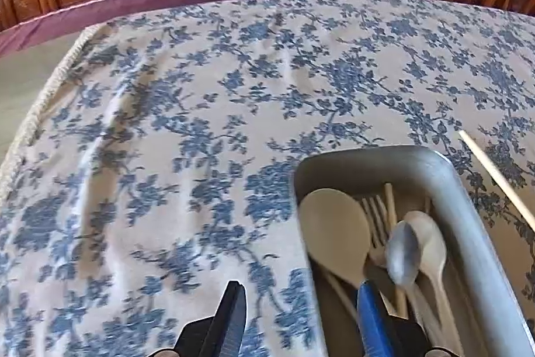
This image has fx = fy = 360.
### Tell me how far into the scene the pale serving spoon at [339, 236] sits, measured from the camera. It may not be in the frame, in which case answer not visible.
Looks like 24.9 centimeters.

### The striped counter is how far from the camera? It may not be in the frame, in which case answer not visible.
not visible

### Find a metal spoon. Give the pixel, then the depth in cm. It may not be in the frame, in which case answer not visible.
[404, 254], 22.9 centimeters

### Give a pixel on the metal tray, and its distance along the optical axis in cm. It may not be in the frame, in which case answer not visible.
[490, 266], 21.2 centimeters

